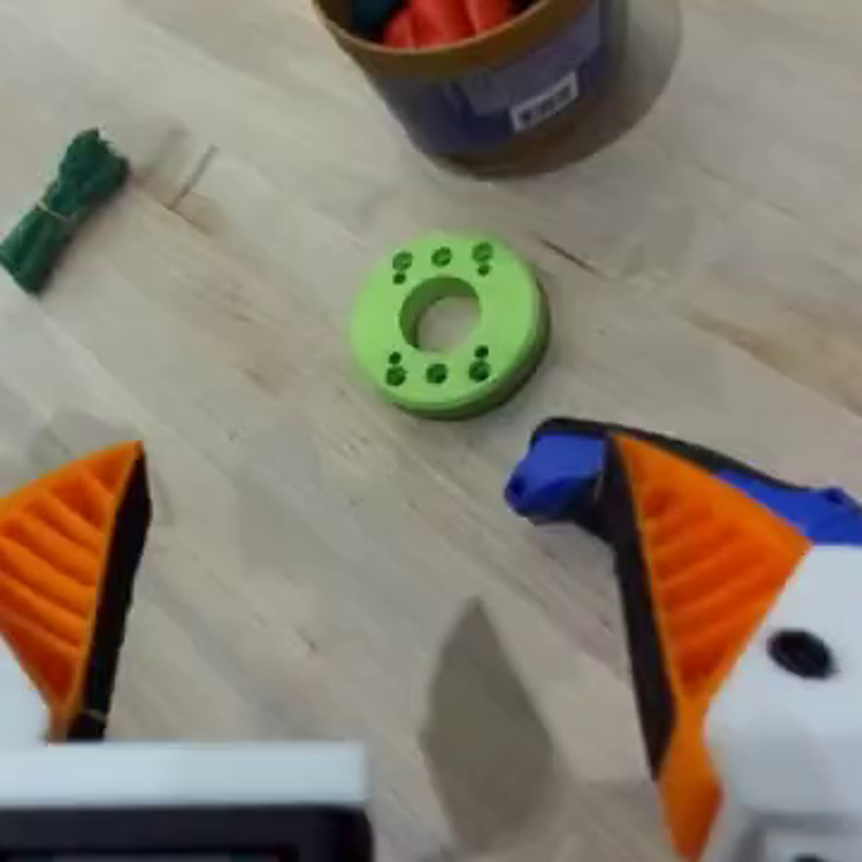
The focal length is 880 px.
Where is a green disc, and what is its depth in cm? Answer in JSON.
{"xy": [448, 384], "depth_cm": 38.1}
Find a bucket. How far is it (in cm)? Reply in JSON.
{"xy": [492, 96], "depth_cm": 36.8}
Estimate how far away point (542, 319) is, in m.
0.385
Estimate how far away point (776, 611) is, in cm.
12.2
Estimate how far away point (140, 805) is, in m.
0.094
